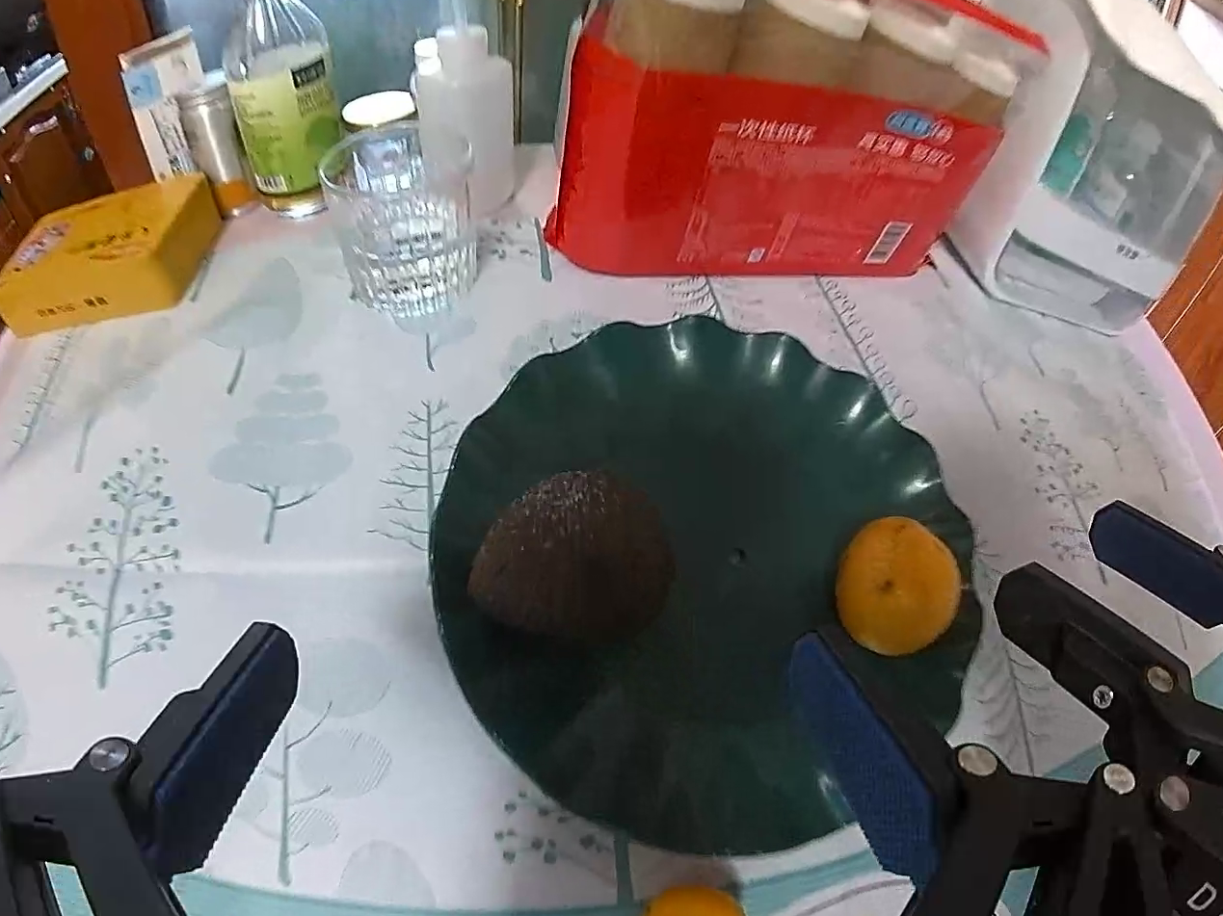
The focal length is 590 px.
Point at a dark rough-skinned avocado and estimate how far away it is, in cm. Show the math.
Pixel: (569, 553)
Endpoints: (487, 531), (673, 582)
Size in the image = sqrt((673 - 487)^2 + (582 - 531)^2) = 193 px
Actual size: about 6.6 cm
Depth = focal length * actual size / size in the image = 590 * 6.6 / 193 = 20.2 cm
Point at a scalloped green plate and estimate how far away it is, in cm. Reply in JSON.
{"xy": [733, 387], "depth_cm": 28.1}
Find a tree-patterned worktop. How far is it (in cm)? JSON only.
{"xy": [175, 485], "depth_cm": 25.9}
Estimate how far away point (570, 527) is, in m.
0.190
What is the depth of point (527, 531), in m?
0.192
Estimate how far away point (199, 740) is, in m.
0.071
